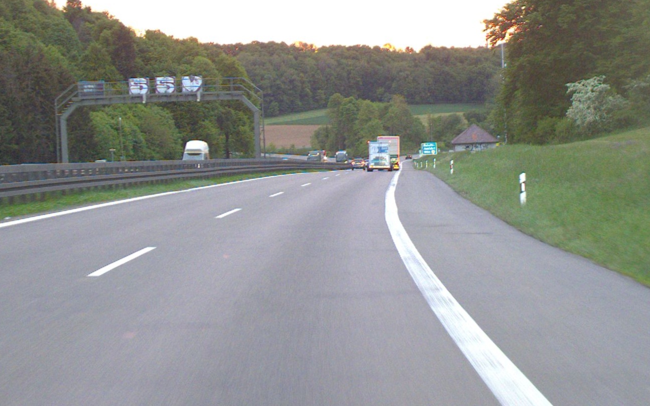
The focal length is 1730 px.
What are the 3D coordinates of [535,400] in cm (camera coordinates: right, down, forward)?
(131, 123, 1082)

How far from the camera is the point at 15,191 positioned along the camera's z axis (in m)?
39.0

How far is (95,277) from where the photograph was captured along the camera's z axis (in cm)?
2065

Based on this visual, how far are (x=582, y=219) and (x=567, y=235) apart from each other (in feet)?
7.75

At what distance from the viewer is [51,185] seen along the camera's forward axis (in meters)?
43.2

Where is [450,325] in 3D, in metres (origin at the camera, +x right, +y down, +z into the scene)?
(1.12, 1.09, 15.38)

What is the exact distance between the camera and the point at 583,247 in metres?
26.5

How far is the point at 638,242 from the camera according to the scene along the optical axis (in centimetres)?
2463

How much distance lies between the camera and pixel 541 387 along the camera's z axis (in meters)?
11.4

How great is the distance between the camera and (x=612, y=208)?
3120cm

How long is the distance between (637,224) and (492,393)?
15.6 m

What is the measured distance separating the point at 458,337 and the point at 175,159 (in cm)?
5277

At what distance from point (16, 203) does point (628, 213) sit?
17.6m

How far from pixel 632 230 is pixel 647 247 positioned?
75.4 inches

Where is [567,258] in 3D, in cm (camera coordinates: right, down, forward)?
(353, 81, 2522)

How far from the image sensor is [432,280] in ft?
68.3

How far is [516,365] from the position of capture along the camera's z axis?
496 inches
